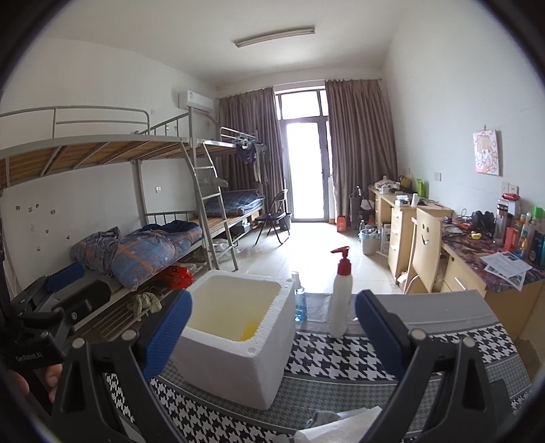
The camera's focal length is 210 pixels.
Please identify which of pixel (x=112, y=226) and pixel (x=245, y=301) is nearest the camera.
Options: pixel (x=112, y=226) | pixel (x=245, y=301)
pixel (x=245, y=301)
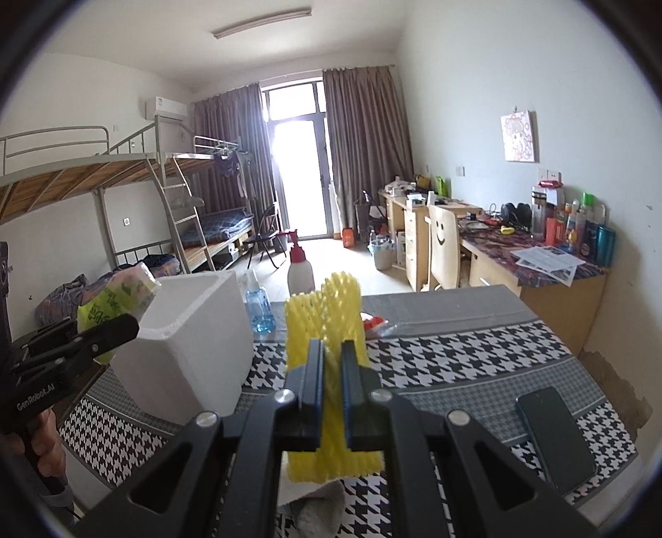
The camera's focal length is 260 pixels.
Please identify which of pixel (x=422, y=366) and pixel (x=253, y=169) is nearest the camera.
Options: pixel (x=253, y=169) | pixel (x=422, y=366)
pixel (x=422, y=366)
